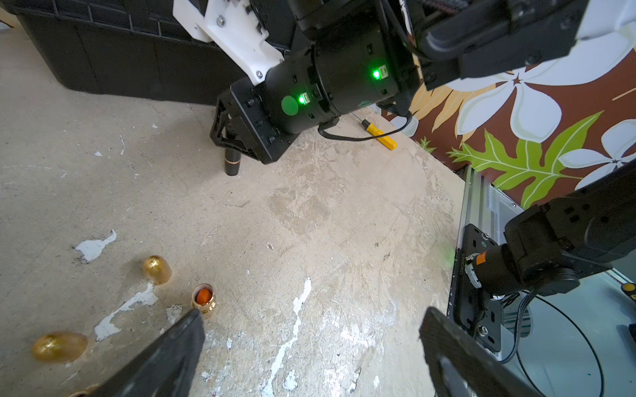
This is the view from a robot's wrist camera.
From the hand's current position, the yellow screwdriver is to the right.
The gripper's remaining advance to be level with the yellow screwdriver is 43.1 cm.
